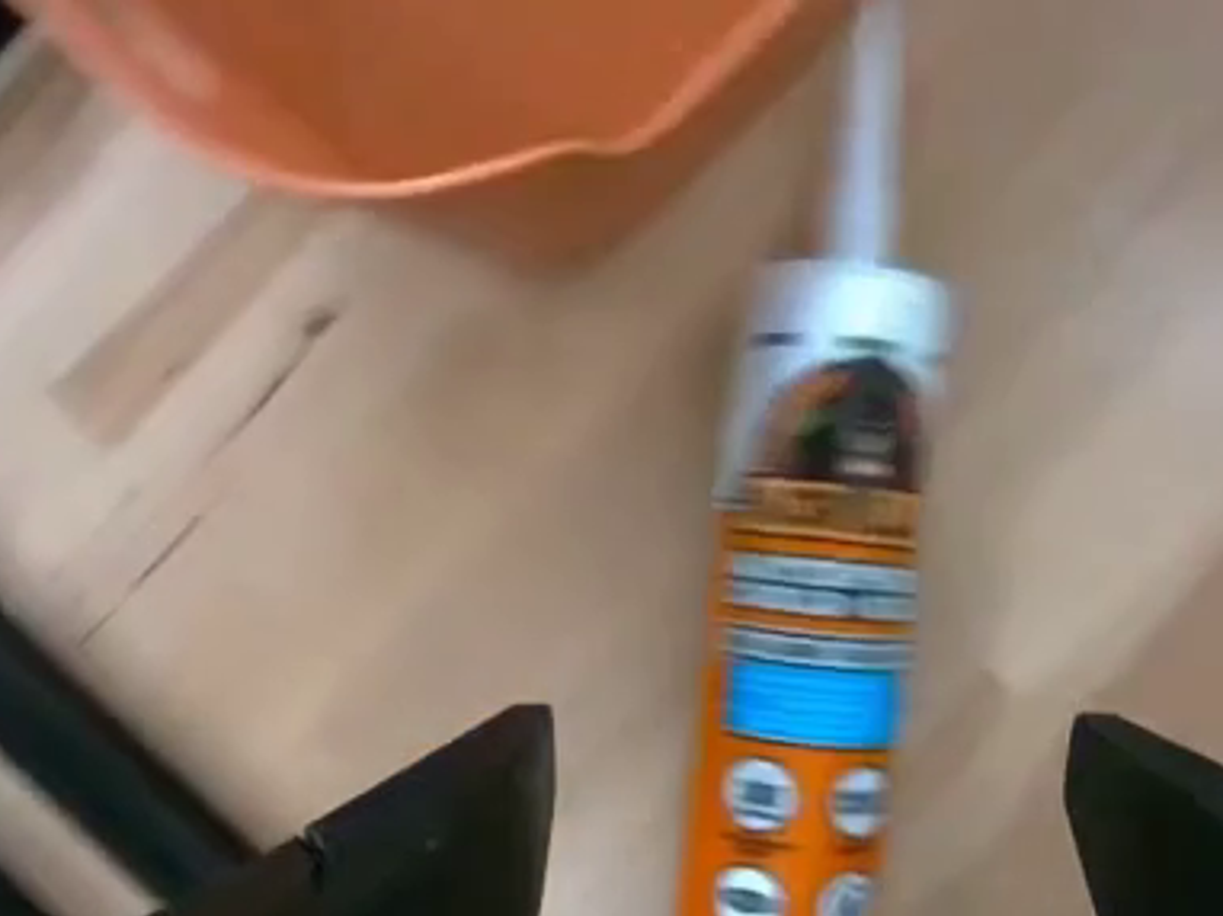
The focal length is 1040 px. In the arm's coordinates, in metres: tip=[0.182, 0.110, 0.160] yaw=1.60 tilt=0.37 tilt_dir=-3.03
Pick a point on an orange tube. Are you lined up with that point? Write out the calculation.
Orange tube: pixel (805, 677)
Going straight down, the gripper lands at: (807, 686)
Gap right in the picture ≈ 0.000 m
Gap up in the picture ≈ 0.002 m
Picture right, in the arm's axes = (cos(yaw), sin(yaw)) = (cos(1.60), sin(1.60)) = (-0.029, 1.000)
Picture up, in the arm's axes = (-sin(yaw), cos(yaw)) = (-1.000, -0.029)
Move = gap right × picture right + gap up × picture up = 0.000 × (-0.029, 1.000) + 0.002 × (-1.000, -0.029) = (-0.002, 0.000) m
Target = tip + move = (0.182, 0.110) + (-0.002, 0.000) = (0.180, 0.110) m
Distance to move = √((-0.002)² + 0.000²) = 0.002 m
Lined up (within 0.02 m)? 0.002 < 0.02, so yes
